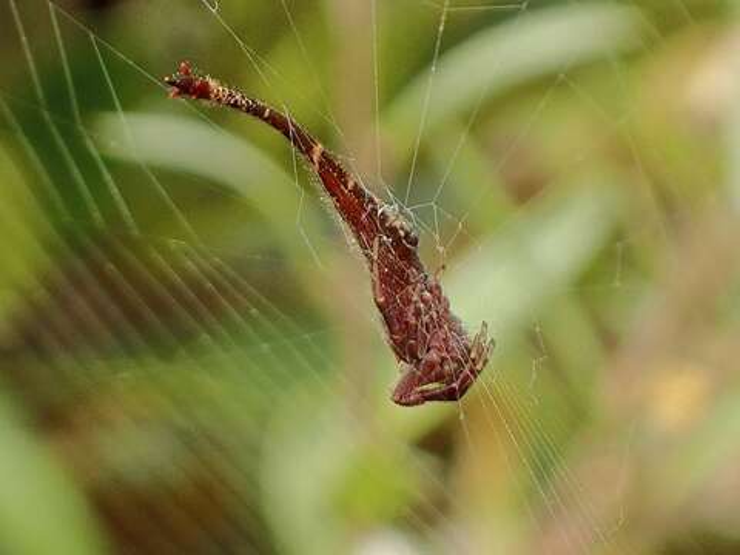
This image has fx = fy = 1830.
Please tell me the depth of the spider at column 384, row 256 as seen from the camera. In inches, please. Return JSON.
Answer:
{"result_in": 3}
